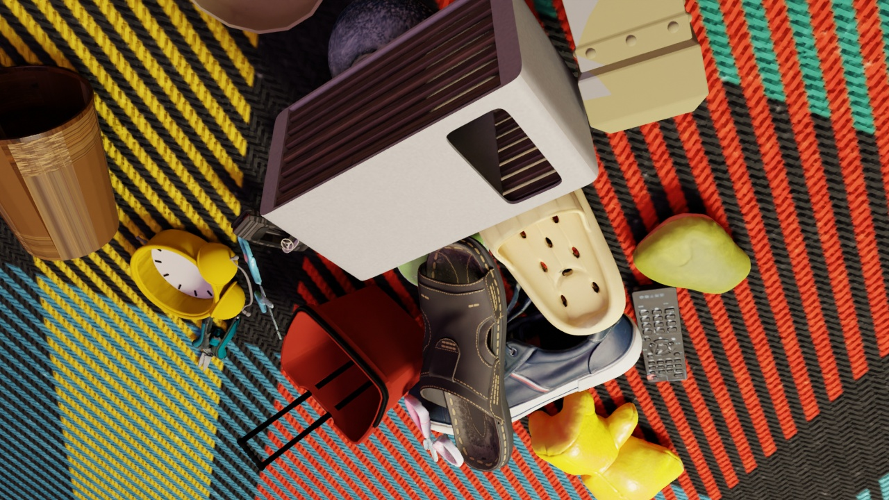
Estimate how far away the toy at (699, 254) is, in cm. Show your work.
Edges: (633, 260), (750, 260)
True size across the line of sight ~ 11.6 cm
Size in the image = 750 - 633 = 117 px
Focal length ~ 640 px
Depth = focal length * true size / size in the image = 640 * 11.6 / 117 = 63.5 cm
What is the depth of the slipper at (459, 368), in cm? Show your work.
Edges: (467, 238), (476, 469)
True size across the line of sight ~ 23.4 cm
Size in the image = sqrt((476 - 467)**2 + (469 - 238)**2) = 231 px
Depth = focal length * true size / size in the image = 640 * 23.4 / 231 = 64.8 cm
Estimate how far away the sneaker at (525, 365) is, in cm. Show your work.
Edges: (426, 408), (632, 320)
True size across the line of sight ~ 25.2 cm
Size in the image = sqrt((632 - 426)**2 + (408 - 320)**2) = 224 px
Depth = focal length * true size / size in the image = 640 * 25.2 / 224 = 72.0 cm
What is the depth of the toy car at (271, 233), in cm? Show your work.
Edges: (244, 211), (304, 251)
True size across the line of sight ~ 7.8 cm
Size in the image = sqrt((304 - 244)**2 + (251 - 211)**2) = 72 px
Depth = focal length * true size / size in the image = 640 * 7.8 / 72 = 69.3 cm
